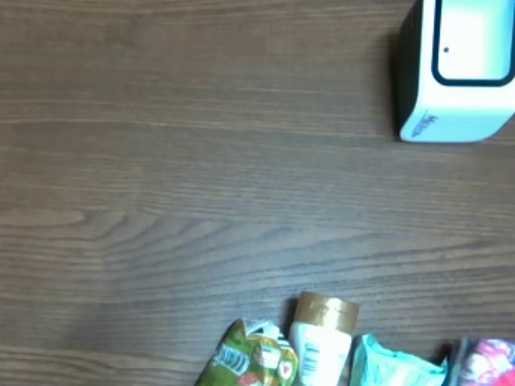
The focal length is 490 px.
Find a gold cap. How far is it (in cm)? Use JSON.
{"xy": [329, 311], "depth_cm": 37.5}
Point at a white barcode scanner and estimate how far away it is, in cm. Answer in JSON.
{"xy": [461, 44], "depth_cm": 40.2}
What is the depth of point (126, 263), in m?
0.431
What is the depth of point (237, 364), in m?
0.384
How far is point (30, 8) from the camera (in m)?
0.485
